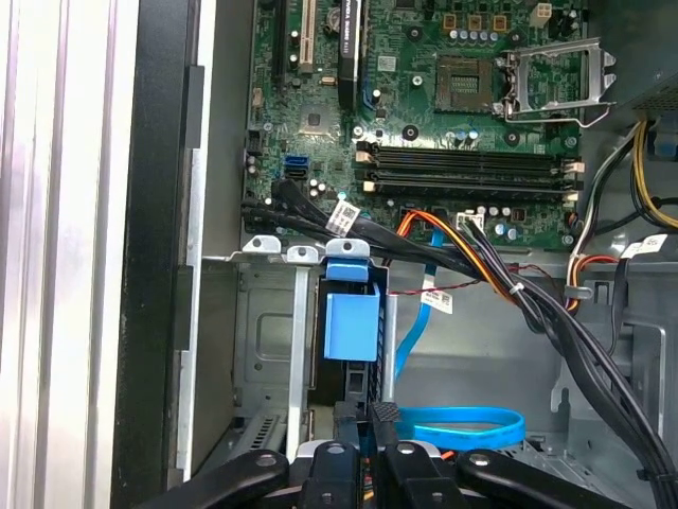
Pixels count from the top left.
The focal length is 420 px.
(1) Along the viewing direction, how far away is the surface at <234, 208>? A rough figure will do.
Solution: approx. 29 centimeters
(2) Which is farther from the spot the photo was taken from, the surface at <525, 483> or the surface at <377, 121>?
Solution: the surface at <377, 121>
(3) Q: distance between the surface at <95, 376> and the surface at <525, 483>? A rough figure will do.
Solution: approx. 33 centimeters
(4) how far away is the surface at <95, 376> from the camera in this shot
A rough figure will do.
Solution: approx. 33 centimeters
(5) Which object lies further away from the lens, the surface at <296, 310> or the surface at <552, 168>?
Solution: the surface at <552, 168>
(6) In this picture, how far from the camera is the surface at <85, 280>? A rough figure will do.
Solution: approx. 33 centimeters
